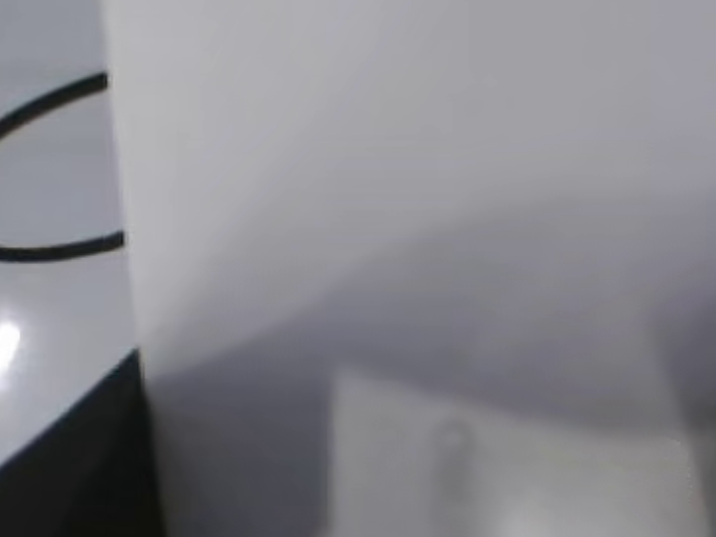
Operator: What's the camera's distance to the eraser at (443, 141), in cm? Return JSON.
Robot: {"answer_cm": 8.7}
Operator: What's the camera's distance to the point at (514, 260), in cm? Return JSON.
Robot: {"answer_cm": 9.0}
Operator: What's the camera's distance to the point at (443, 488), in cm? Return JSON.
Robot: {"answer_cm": 10.0}
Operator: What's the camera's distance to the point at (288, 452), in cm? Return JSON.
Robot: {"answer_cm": 10.1}
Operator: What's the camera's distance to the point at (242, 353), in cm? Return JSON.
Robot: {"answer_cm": 9.7}
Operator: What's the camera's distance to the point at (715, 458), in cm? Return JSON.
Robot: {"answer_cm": 9.7}
